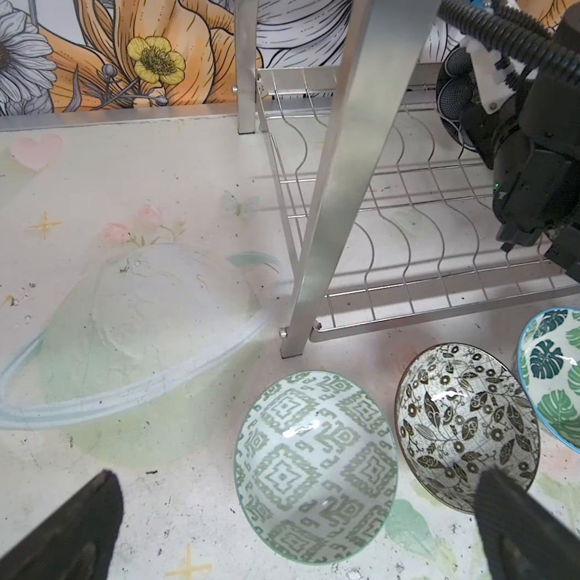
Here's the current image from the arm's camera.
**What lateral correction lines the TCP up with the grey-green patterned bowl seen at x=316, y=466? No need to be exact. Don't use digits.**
Fifteen millimetres to the right.

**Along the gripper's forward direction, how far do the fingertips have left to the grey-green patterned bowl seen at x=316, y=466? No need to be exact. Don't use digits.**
One hundred fifty millimetres.

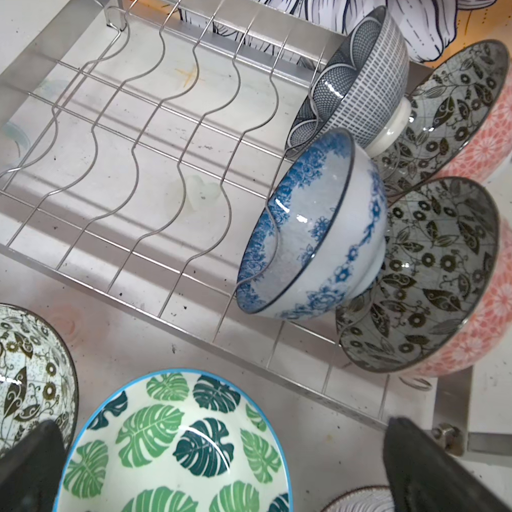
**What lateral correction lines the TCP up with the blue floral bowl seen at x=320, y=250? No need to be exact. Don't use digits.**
Forty-five millimetres to the right.

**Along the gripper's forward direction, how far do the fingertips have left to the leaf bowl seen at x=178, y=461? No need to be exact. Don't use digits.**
Seventy-six millimetres.

